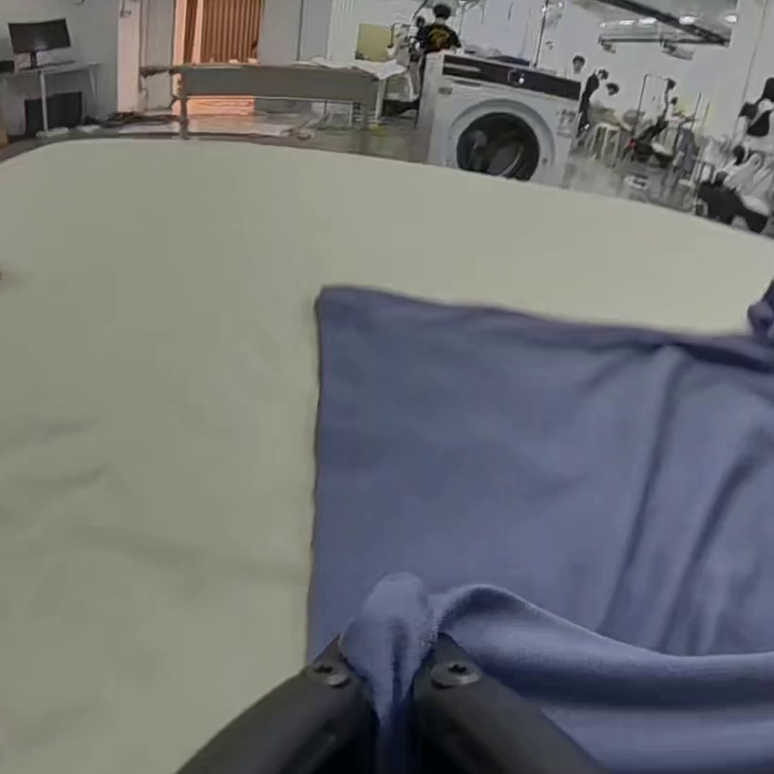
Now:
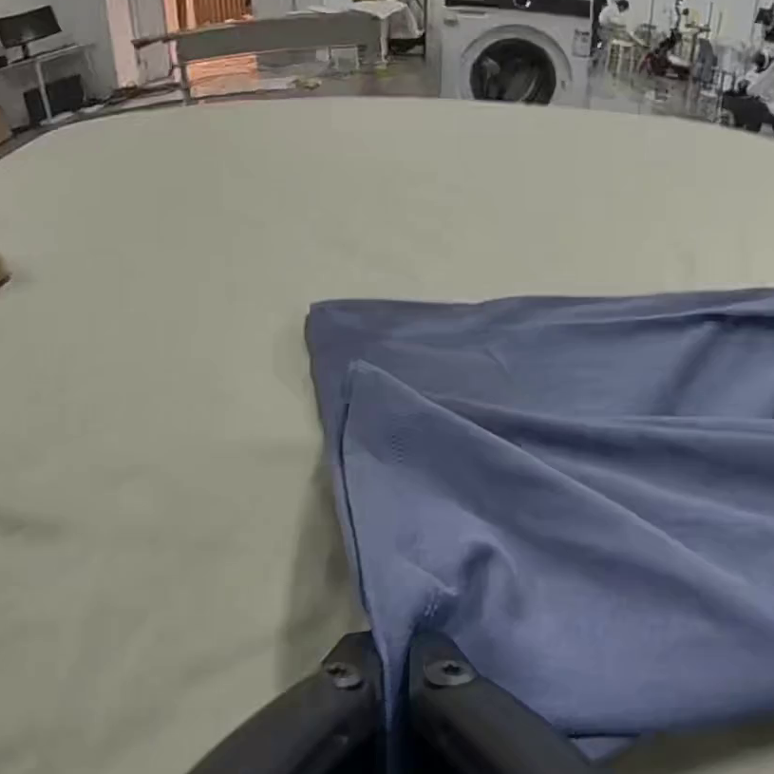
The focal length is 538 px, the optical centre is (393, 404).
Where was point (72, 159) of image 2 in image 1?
[73, 171]
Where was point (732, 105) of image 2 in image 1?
[708, 196]
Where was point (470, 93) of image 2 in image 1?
[455, 162]
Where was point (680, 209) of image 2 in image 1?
[646, 286]
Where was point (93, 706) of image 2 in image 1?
[48, 684]
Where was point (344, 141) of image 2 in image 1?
[334, 191]
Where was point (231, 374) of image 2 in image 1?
[210, 392]
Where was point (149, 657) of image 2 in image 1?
[109, 643]
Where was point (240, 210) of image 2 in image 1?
[230, 243]
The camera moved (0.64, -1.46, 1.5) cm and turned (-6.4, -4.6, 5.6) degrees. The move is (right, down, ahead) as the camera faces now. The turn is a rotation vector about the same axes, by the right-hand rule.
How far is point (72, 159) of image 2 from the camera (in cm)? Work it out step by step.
Same point in image 1: (73, 171)
Lens distortion: too large to triangulate
Estimated depth ~ 67.3 cm
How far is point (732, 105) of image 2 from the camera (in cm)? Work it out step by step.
Same point in image 1: (708, 196)
Lens distortion: too large to triangulate
Estimated depth ~ 374.0 cm
